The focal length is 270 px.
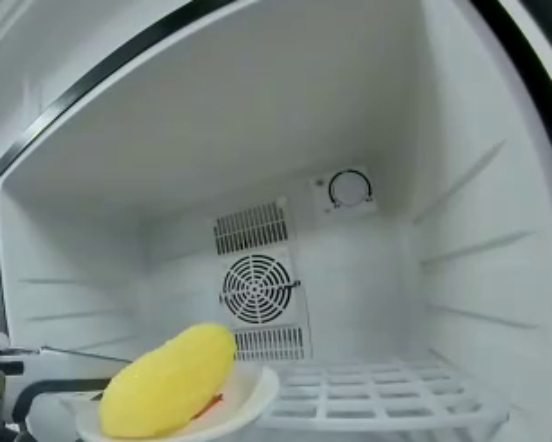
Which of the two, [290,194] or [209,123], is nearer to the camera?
[209,123]

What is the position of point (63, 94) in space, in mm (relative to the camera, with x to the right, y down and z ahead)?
(-150, -115, 175)

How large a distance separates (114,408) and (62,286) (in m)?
0.205

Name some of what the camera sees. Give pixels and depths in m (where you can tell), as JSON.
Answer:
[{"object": "corn", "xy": [166, 380]}, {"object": "wire shelf", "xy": [387, 390]}, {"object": "open fridge", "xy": [378, 268], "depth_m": 0.308}, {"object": "white plate", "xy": [250, 394]}]

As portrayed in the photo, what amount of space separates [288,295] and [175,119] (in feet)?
0.698

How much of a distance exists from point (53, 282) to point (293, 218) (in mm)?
279

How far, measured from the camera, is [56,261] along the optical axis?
0.736ft

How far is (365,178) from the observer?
32.9 cm

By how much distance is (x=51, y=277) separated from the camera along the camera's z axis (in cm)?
21.1

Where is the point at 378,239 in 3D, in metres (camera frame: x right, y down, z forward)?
(0.109, 0.016, 0.314)

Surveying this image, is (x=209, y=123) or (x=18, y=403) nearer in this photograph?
(x=18, y=403)

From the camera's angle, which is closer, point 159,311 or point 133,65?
point 133,65

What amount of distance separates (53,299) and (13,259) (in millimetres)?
60

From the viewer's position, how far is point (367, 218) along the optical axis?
321 mm

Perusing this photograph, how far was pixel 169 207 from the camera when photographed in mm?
363

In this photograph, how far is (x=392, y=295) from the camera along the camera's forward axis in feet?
0.980

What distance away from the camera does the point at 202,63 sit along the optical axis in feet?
0.582

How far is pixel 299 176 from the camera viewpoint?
34.4cm
